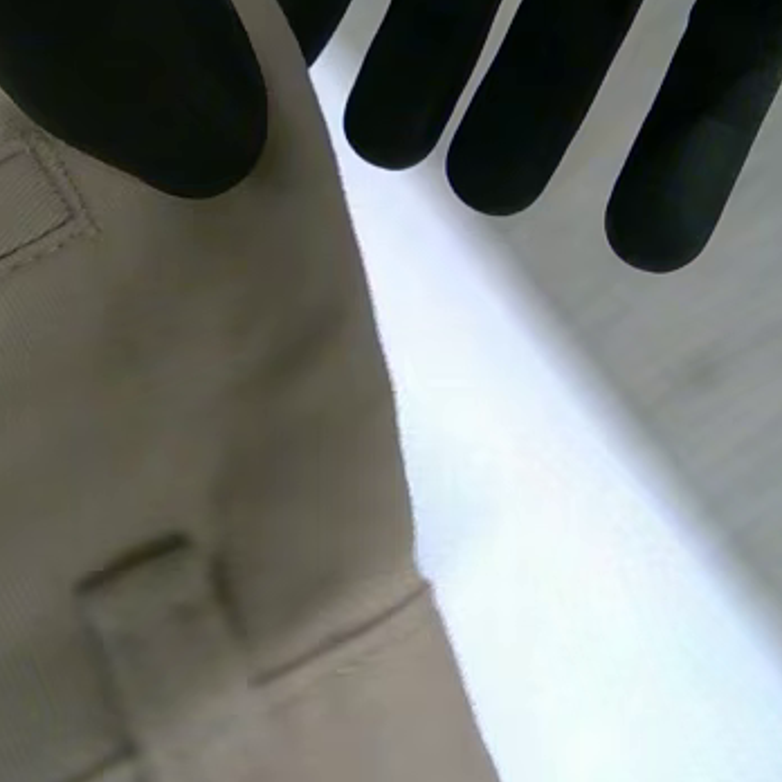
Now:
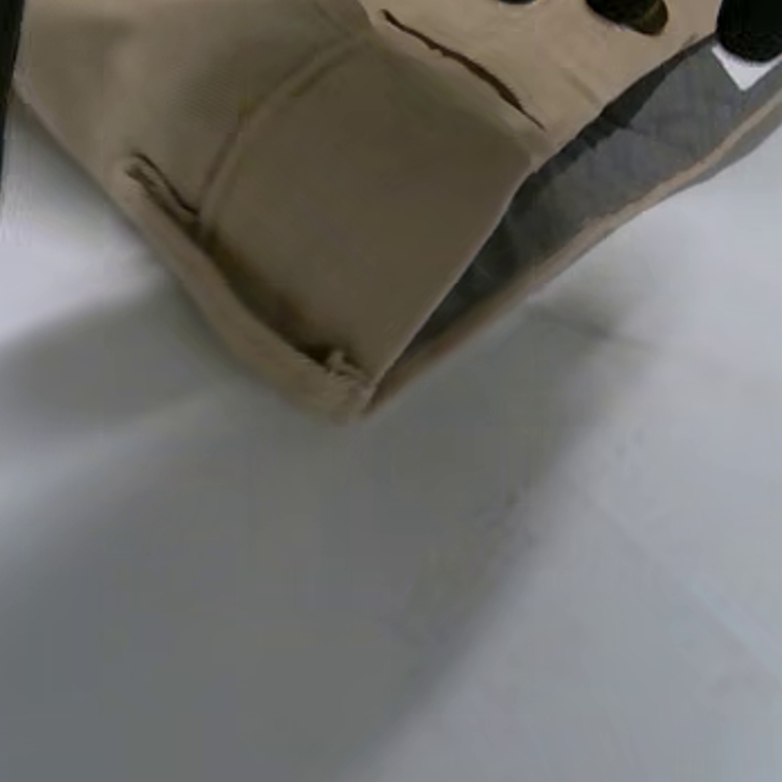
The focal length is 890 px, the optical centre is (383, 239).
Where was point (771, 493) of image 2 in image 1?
out of view
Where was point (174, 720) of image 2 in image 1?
out of view
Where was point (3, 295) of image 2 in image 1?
out of view
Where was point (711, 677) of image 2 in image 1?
out of view
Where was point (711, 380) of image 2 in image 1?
out of view
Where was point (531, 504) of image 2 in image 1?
out of view
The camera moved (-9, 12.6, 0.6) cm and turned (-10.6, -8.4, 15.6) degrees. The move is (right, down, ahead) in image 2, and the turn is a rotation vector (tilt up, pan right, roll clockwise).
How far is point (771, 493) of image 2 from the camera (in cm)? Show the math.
Match in image 1: out of view, so can't triangulate
Depth ≈ 18.8 cm
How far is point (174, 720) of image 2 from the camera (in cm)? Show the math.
Match in image 1: out of view, so can't triangulate
Depth ≈ 11.9 cm
